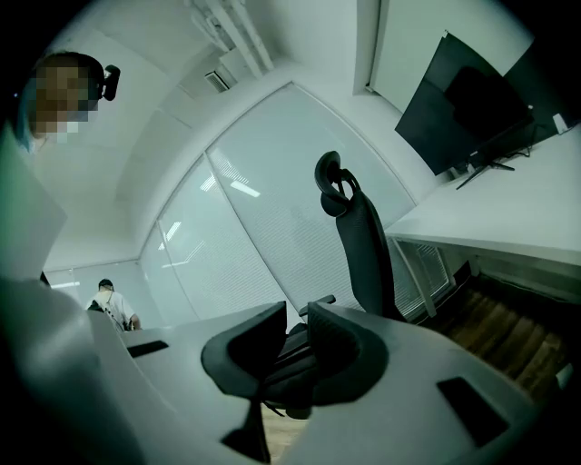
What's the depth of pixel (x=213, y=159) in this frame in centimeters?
124

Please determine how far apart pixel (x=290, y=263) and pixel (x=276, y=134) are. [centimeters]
112

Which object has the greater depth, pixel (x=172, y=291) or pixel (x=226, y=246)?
pixel (x=172, y=291)

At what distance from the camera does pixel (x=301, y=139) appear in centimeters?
102

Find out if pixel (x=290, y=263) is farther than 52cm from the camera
Yes

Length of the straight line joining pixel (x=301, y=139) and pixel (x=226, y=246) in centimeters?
115

